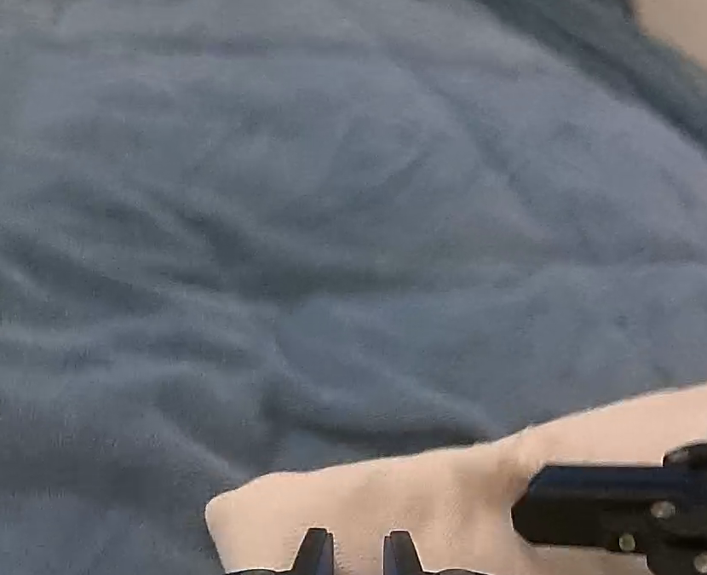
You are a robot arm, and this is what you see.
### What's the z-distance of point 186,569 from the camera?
It's 16.0 centimetres away.

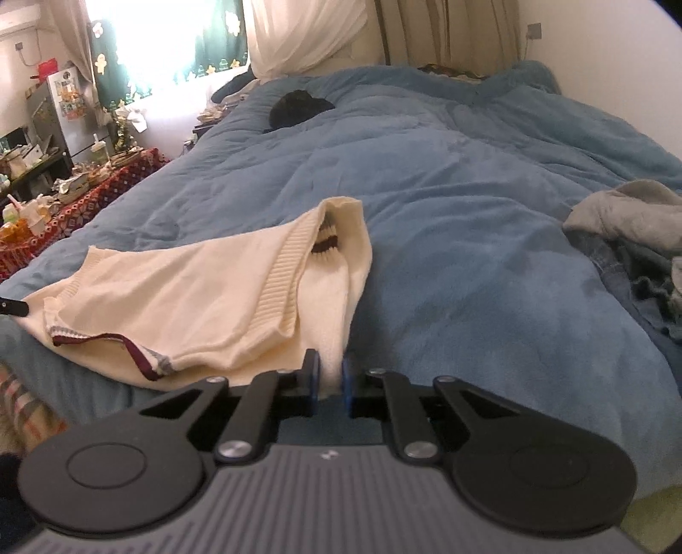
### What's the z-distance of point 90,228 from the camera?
It's 54.2 centimetres away.

